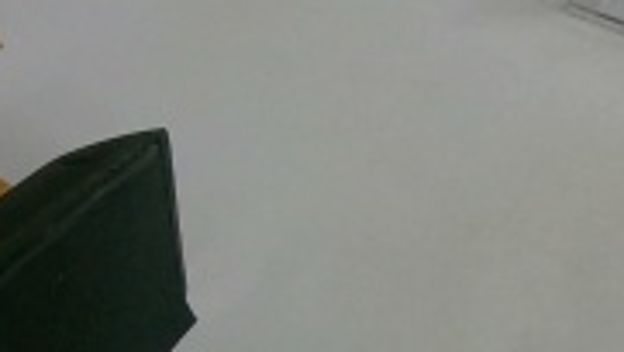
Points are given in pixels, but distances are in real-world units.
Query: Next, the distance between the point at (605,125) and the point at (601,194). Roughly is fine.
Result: ~4 cm
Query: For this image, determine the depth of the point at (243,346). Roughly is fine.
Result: That's 23 cm.
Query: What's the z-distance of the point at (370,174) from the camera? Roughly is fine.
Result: Somewhere near 28 cm.
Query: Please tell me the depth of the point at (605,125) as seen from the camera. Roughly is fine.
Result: I'd estimate 31 cm.
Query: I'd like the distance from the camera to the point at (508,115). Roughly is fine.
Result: Depth: 31 cm.
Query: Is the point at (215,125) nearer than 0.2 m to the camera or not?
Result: No.
